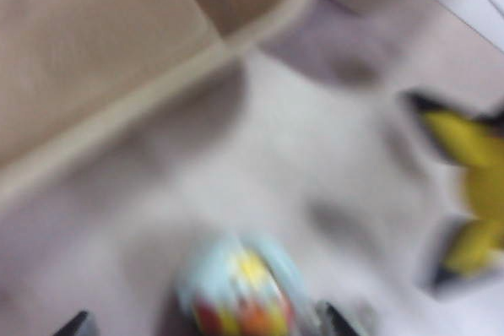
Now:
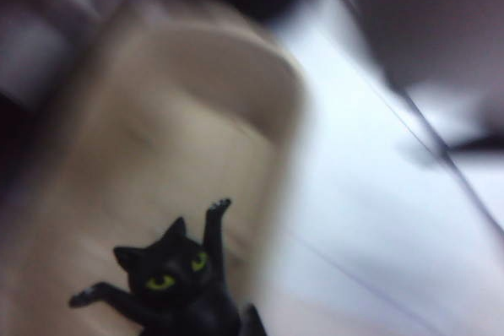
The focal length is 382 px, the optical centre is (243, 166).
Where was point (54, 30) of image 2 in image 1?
out of view
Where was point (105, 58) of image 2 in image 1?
out of view
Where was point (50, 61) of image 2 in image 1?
out of view
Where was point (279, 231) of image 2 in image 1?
out of view
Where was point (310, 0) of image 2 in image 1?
out of view
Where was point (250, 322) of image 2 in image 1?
on the gripper
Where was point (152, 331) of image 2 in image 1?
on the gripper
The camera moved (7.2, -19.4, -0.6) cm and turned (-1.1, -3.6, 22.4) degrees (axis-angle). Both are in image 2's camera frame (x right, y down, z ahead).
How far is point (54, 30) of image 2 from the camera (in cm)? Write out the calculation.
Match in image 1: out of view, so can't triangulate
Depth ≈ 18.3 cm
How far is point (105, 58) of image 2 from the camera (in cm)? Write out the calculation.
Match in image 1: out of view, so can't triangulate
Depth ≈ 18.7 cm
